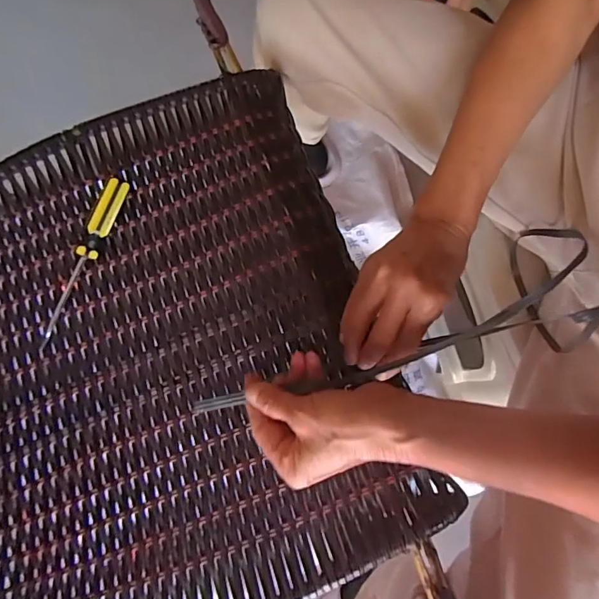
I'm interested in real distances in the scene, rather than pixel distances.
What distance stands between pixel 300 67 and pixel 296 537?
39.8 centimetres

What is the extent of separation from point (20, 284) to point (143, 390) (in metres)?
0.13

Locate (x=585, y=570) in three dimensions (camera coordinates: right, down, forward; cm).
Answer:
(20.3, 18.8, 34.3)

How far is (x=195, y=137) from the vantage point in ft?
1.36

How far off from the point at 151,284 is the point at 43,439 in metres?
0.14

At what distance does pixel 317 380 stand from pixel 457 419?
10.1 centimetres

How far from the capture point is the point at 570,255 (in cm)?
40.7

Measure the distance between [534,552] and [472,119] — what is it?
0.32 m

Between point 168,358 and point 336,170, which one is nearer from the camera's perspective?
point 168,358

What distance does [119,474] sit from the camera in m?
0.39

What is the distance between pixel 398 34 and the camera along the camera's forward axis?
0.38 metres

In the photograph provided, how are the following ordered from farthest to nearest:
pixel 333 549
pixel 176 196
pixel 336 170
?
pixel 336 170 → pixel 176 196 → pixel 333 549

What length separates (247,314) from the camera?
0.39 metres

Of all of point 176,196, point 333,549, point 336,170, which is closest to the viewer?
point 333,549

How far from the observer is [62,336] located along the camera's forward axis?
40.5 cm

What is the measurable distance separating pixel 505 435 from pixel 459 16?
1.133 ft

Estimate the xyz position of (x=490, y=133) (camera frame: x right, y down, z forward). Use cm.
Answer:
(14.2, -12.3, 32.7)

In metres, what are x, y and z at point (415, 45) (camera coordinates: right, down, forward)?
(0.102, -0.224, 0.386)

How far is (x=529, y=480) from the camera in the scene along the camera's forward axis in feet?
0.93

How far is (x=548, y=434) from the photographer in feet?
0.96

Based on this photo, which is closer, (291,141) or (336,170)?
(291,141)

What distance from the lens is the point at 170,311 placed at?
0.40 m

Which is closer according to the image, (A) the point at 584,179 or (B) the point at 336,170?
(A) the point at 584,179
